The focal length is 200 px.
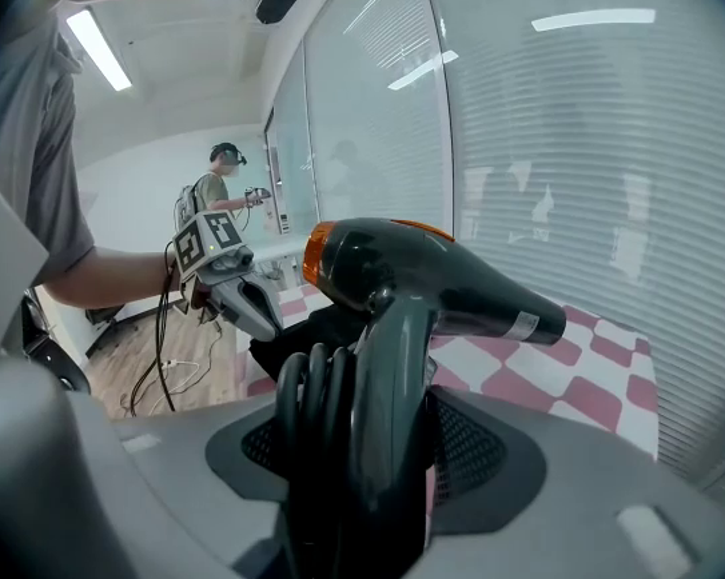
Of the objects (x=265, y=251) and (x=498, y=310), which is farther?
(x=265, y=251)

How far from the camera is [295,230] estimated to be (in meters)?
2.106

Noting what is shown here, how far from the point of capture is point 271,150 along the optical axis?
243.5cm

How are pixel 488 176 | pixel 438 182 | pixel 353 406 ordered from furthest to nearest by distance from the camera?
pixel 438 182
pixel 488 176
pixel 353 406

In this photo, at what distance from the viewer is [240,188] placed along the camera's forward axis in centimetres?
253.8

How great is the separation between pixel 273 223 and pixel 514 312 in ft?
10.753

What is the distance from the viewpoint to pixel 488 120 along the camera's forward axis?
14.00 inches

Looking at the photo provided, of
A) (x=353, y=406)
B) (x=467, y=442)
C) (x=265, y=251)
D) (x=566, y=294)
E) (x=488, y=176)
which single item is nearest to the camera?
(x=467, y=442)

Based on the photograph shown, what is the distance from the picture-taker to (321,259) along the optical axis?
131 mm

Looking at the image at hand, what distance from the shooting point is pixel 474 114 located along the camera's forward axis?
0.374 meters

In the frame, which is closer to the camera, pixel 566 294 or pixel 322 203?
pixel 566 294

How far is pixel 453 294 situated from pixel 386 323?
47mm

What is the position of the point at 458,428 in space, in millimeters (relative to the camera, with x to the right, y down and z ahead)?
(40, 60, 71)

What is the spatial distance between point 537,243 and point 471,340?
0.310m

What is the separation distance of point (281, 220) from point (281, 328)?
3.018 metres

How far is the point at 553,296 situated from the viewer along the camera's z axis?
36.7 centimetres

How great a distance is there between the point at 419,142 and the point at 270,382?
0.729 metres

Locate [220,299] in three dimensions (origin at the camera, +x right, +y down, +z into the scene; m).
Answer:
(-0.179, 0.012, 0.231)

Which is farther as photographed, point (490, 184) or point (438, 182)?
point (438, 182)

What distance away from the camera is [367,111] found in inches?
26.37

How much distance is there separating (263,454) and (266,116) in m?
3.345

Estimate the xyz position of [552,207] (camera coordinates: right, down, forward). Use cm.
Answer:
(41.1, -18.3, 31.7)

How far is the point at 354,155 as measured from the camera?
33.28 inches
